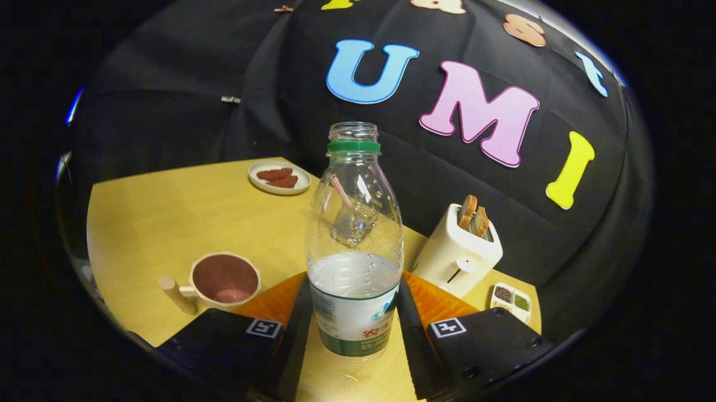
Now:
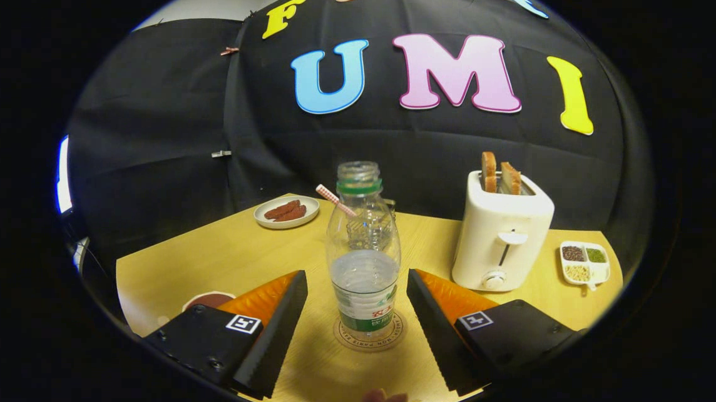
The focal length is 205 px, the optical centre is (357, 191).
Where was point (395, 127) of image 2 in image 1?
[403, 138]
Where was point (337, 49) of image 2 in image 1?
[386, 48]
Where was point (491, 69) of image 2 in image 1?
[513, 123]
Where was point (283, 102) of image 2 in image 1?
[312, 73]
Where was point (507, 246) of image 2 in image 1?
[458, 270]
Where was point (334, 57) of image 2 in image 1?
[380, 54]
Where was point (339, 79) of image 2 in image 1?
[375, 75]
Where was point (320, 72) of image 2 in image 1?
[360, 62]
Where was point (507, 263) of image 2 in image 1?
[452, 283]
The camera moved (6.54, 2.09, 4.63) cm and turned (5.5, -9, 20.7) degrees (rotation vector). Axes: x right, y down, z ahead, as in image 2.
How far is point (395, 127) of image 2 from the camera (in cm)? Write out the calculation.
Same point in image 1: (403, 138)
Lens distortion: too large to triangulate
Depth by eye ~ 54.3 cm
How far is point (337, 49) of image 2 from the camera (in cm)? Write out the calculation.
Same point in image 1: (386, 48)
Lens distortion: too large to triangulate
Depth by eye ~ 53.2 cm
